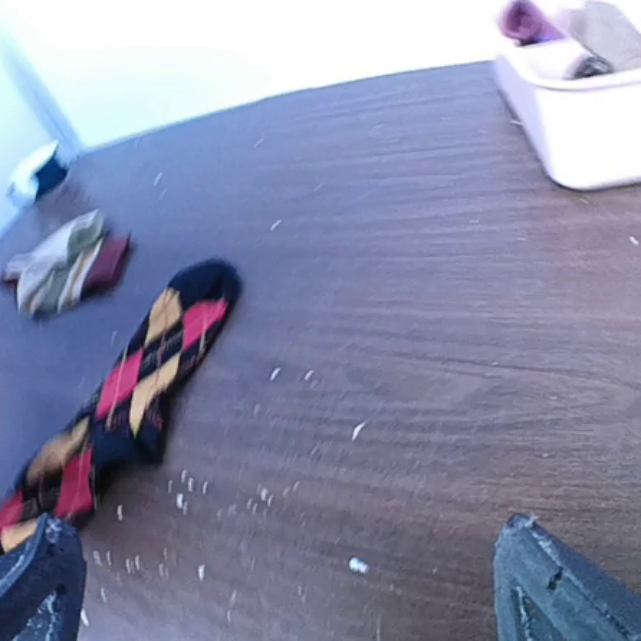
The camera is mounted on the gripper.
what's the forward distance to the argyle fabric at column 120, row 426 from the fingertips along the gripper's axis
163 mm
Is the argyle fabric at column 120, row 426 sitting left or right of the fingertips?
left
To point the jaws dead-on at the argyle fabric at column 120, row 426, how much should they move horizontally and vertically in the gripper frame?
left: 100 mm, down: 101 mm
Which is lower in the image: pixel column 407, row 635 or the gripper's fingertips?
pixel column 407, row 635
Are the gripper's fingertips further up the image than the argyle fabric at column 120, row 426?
no
